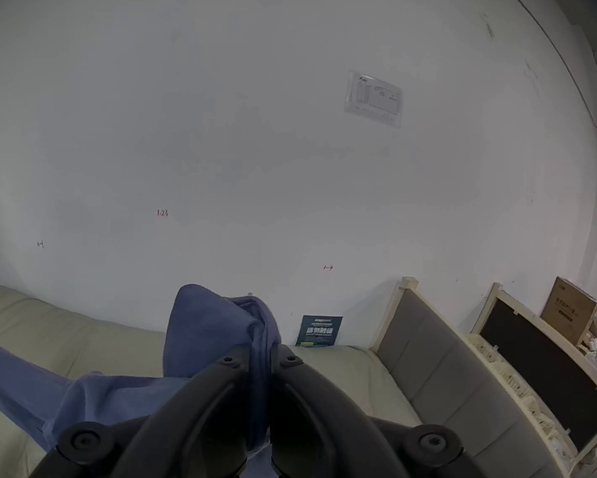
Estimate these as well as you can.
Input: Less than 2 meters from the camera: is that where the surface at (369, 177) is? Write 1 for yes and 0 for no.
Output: 1
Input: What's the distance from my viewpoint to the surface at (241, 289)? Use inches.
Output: 33.0
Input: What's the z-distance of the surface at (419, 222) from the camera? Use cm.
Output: 90.4
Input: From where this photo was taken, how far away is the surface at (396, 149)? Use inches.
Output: 31.6
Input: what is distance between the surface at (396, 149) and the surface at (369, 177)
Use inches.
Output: 6.2
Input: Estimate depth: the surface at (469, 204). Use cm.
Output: 93.8
